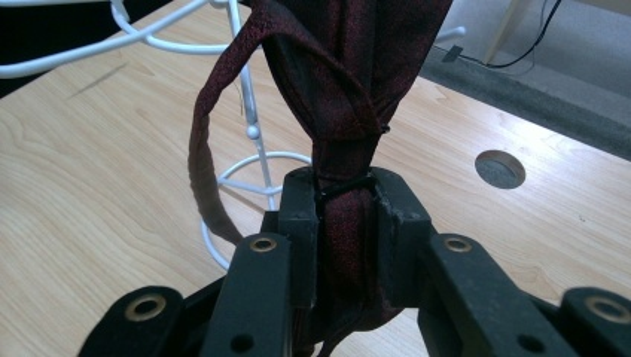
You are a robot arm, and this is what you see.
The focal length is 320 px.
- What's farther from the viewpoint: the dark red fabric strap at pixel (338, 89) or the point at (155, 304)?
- Of the dark red fabric strap at pixel (338, 89) and the point at (155, 304), the more remote from the camera is the dark red fabric strap at pixel (338, 89).
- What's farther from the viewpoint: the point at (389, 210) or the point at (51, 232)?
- Of the point at (389, 210) and the point at (51, 232), the more remote from the camera is the point at (51, 232).
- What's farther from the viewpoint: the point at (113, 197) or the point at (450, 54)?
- Of the point at (113, 197) and the point at (450, 54), the more remote from the camera is the point at (450, 54).
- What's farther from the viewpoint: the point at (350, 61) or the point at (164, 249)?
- Of the point at (350, 61) and the point at (164, 249), the more remote from the camera is the point at (164, 249).
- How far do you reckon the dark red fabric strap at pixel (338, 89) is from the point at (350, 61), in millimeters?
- Measured point to point, the dark red fabric strap at pixel (338, 89) and the point at (350, 61) are 7 millimeters apart.
